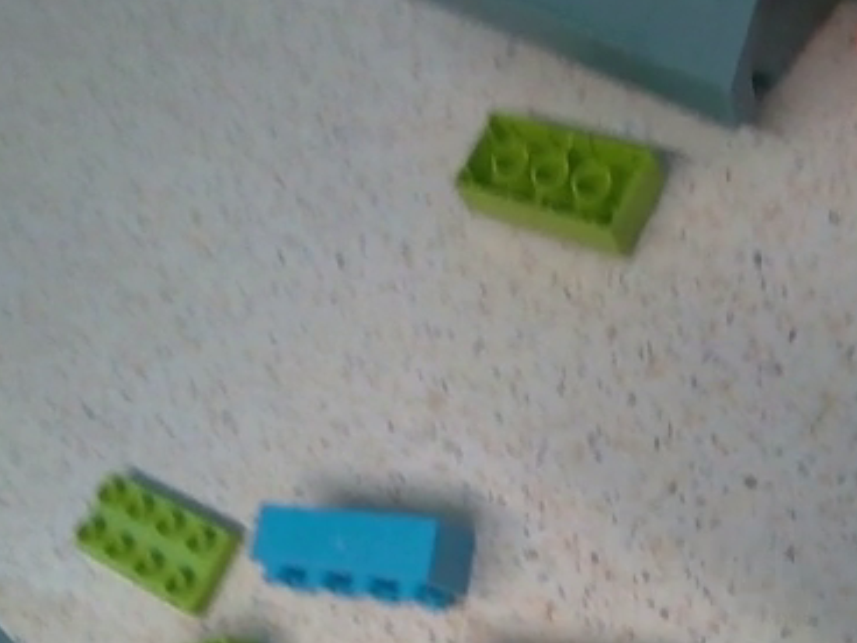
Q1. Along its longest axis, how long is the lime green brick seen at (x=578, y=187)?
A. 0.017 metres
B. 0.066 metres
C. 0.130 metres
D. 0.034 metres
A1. B

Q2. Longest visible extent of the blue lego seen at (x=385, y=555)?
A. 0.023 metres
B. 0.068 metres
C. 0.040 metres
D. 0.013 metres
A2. B

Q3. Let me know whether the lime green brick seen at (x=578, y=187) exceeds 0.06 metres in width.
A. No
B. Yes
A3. A

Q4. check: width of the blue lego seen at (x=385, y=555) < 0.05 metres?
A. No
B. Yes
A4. B

